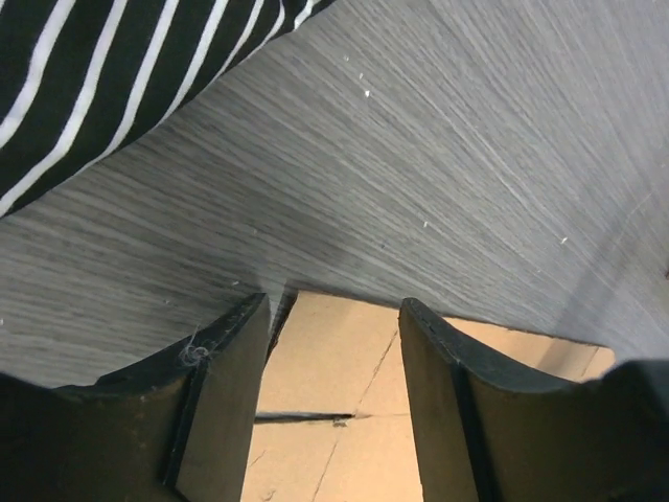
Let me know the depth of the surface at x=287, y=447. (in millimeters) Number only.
181

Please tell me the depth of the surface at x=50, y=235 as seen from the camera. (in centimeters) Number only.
10.7

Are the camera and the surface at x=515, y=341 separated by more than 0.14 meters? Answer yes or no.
yes

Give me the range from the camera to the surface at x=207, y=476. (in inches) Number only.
3.3

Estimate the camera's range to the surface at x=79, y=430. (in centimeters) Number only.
4.7

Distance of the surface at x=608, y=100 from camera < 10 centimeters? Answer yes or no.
no

